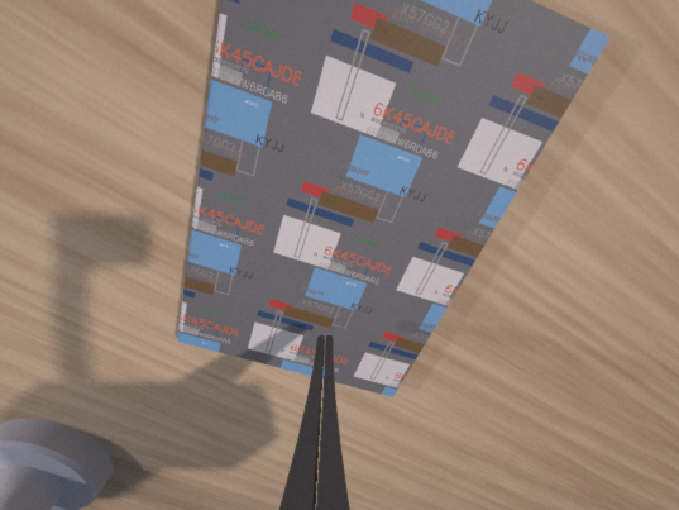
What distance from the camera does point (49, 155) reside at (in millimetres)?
143

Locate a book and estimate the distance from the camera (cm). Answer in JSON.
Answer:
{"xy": [363, 152], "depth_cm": 12.9}

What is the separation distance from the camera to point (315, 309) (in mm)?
164

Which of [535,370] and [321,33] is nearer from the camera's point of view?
[321,33]

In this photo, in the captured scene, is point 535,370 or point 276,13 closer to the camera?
point 276,13

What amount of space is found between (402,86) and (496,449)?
0.257 m

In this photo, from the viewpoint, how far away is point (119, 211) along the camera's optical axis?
0.154 meters

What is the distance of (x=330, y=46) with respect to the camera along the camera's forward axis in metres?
0.114

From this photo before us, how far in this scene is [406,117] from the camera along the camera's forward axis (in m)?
0.123

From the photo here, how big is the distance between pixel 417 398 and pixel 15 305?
0.254 meters

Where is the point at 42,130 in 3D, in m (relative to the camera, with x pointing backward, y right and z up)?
(-0.139, -0.133, 0.055)

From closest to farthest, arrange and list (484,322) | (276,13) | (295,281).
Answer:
(276,13), (295,281), (484,322)

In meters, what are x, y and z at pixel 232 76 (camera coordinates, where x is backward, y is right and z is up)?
(-0.119, -0.041, 0.068)

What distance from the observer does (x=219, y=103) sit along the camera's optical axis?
0.123 metres

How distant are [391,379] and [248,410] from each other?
10.7 cm

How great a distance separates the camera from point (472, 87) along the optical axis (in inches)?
4.66

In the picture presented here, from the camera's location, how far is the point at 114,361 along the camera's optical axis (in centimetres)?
19.8

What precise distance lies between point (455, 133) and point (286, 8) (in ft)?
0.255
